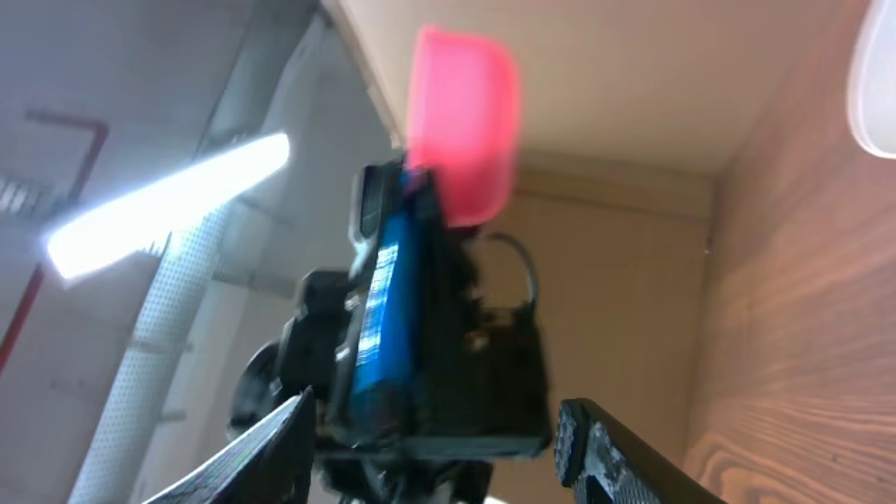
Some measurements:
Straight-line range from the fingertips to the pink scoop seen at 465,79: four inches.
